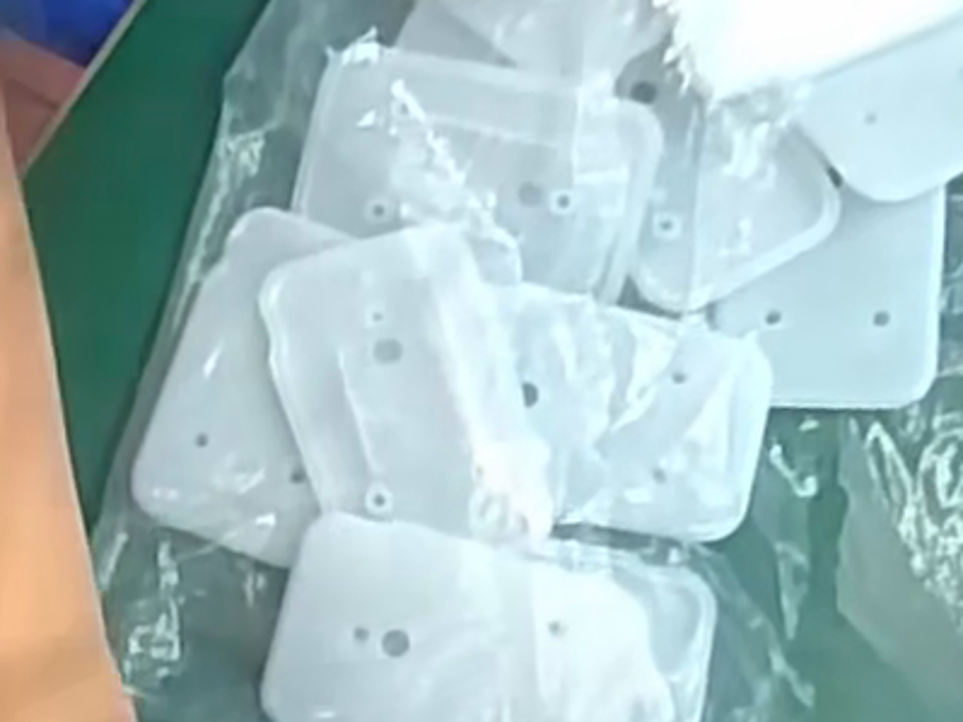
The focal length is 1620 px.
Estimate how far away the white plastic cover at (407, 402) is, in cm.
31.9
